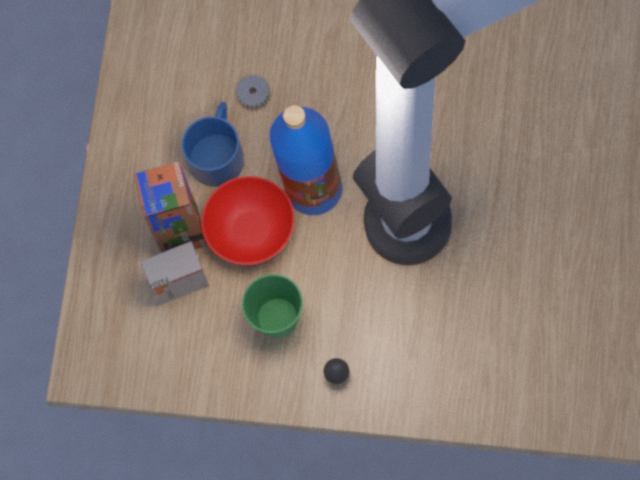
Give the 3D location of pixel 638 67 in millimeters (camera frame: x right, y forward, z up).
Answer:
(492, 3828, 266)

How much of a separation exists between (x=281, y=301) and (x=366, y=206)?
19.3cm

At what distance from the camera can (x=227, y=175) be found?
3.795 m

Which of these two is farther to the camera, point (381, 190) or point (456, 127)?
point (456, 127)

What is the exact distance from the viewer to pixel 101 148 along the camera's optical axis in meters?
3.865

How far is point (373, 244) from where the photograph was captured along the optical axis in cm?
374.2

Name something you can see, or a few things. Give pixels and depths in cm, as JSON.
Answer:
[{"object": "ball", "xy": [336, 371], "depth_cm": 367.7}, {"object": "bowl", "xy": [248, 220], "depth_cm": 380.2}]

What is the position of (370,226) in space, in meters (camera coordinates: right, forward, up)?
(0.076, 3.748, 0.020)

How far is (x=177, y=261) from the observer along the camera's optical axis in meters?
3.704

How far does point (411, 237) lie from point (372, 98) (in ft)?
0.847

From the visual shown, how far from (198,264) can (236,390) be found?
199 millimetres

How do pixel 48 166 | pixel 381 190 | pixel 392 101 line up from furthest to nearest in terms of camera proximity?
pixel 48 166 → pixel 381 190 → pixel 392 101

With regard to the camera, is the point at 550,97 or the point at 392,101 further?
the point at 550,97

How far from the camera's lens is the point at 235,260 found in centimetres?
375.3

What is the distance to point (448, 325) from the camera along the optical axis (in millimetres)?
3725

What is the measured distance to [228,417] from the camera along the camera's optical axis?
12.172ft

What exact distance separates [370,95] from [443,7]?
29.32 inches

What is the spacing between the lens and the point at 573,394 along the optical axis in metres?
3.674
